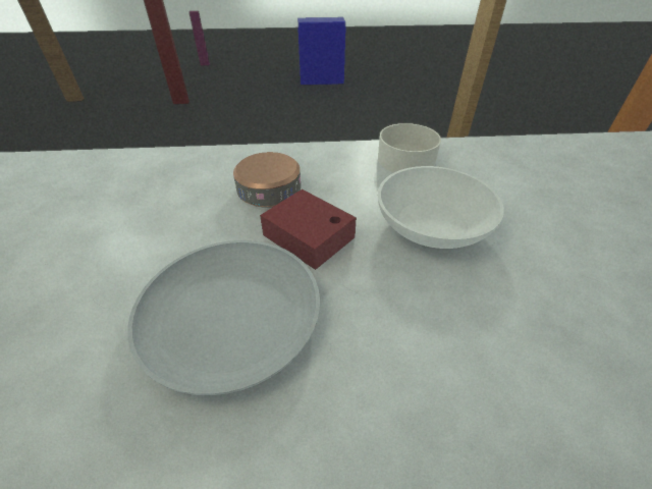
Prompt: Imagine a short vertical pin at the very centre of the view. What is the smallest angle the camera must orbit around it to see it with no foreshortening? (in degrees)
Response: approximately 43°

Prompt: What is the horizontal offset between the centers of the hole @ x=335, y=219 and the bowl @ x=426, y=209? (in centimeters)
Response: approximately 11.9 centimetres

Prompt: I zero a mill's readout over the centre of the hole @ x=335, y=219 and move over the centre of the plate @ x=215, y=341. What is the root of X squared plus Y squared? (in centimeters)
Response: approximately 14.3 centimetres

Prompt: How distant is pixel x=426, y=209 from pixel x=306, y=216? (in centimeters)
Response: approximately 15.3 centimetres

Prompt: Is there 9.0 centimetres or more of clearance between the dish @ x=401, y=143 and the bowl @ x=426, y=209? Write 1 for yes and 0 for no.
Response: 0

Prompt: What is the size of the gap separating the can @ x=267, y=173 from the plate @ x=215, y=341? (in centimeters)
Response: approximately 8.1 centimetres

